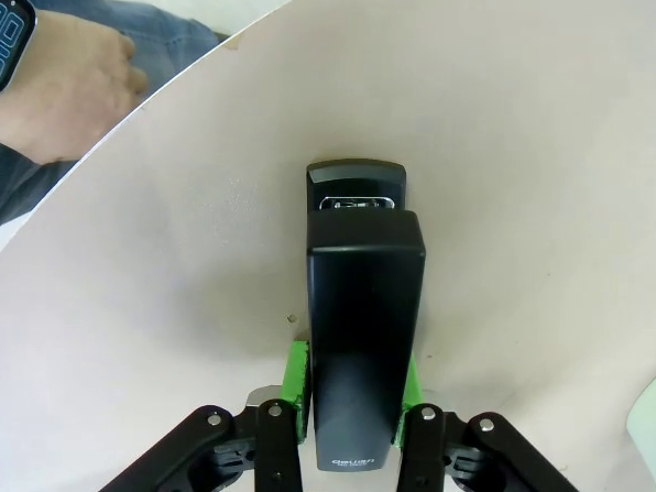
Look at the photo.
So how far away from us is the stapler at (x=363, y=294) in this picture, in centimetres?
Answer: approximately 9.2 cm
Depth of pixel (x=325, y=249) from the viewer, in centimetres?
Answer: approximately 8.7 cm
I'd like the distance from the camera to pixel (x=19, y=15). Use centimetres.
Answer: approximately 10.8 cm
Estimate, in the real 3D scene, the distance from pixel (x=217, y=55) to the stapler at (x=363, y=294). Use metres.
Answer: approximately 0.091 m
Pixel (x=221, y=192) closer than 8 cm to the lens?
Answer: no
